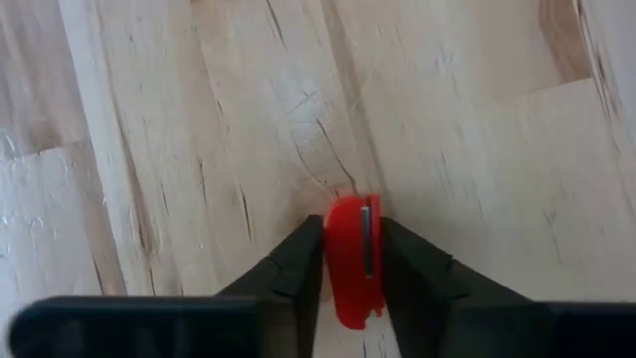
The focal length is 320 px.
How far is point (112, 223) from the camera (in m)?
0.10
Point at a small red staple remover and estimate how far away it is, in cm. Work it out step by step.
Location: (355, 261)
Opposite edges: (351, 195), (357, 329)
Apparent span = √((357 − 351)² + (329 − 195)²) = 134 px
Physical span ≈ 4.3 cm
Depth = focal length × physical span / apparent span = 320 × 4.3 / 134 = 10.3 cm
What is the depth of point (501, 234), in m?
0.11
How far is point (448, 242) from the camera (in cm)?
11.0
